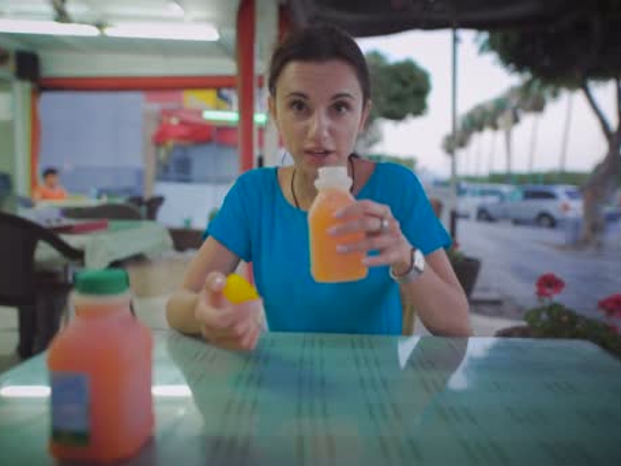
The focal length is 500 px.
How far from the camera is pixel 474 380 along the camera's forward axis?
2.85 feet

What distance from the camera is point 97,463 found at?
56cm

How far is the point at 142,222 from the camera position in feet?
12.0

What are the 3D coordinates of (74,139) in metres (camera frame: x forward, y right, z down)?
(13.46, -6.31, -2.49)

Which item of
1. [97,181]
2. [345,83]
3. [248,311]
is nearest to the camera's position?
[248,311]

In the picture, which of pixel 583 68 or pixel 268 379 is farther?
pixel 583 68

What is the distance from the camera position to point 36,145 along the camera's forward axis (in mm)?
9300

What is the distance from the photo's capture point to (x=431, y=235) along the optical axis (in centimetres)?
125

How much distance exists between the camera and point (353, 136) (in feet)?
3.80

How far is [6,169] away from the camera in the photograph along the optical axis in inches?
354

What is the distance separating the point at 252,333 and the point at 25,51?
10.0 meters

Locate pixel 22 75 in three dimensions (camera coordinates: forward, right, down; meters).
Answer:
(8.82, -5.03, -2.75)

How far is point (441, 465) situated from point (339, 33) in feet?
3.28

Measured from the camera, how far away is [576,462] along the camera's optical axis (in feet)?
1.96

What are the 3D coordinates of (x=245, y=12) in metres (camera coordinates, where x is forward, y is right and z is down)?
(5.40, -0.69, -2.36)

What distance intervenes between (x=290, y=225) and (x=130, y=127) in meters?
13.1

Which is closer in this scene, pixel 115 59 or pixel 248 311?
pixel 248 311

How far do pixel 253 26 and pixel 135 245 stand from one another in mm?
3272

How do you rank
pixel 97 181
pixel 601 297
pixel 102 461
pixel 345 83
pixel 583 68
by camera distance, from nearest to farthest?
pixel 102 461 → pixel 345 83 → pixel 601 297 → pixel 583 68 → pixel 97 181

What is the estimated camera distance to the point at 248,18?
5408mm

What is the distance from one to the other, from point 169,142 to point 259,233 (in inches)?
454

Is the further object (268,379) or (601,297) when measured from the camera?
(601,297)

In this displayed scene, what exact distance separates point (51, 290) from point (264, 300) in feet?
7.17
